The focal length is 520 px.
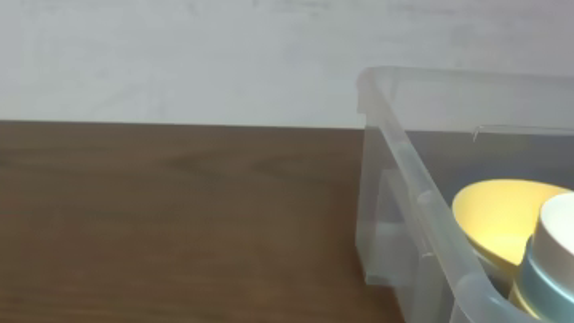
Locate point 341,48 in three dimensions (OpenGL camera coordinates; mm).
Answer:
(56, 120, -582)

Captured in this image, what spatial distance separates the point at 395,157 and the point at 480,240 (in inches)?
5.36

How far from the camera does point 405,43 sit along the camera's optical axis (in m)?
0.588

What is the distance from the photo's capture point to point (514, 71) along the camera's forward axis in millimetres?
618

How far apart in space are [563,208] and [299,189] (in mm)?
279

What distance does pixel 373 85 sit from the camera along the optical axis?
354mm

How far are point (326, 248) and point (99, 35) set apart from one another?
0.332 meters

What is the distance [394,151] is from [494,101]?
18.3 centimetres

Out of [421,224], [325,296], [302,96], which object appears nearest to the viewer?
[421,224]

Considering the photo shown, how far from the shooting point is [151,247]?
39.6 centimetres

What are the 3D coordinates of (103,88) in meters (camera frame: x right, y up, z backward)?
(-0.207, 0.082, -0.572)

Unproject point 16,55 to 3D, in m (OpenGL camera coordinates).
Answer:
(-0.293, 0.116, -0.542)

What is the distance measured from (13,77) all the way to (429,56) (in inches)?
18.08

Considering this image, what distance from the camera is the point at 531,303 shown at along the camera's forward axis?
218 millimetres

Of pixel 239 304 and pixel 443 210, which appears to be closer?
pixel 443 210

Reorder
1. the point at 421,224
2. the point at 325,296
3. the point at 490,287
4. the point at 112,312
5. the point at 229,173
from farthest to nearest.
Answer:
the point at 229,173 > the point at 325,296 > the point at 112,312 > the point at 421,224 > the point at 490,287

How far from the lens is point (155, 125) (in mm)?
596

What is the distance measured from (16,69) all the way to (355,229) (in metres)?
0.405

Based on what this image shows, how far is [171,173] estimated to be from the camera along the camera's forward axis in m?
0.501

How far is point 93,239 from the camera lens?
0.397m

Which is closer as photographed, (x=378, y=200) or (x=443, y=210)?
(x=443, y=210)

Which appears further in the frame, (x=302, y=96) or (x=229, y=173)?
(x=302, y=96)

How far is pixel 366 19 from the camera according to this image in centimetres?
57.2
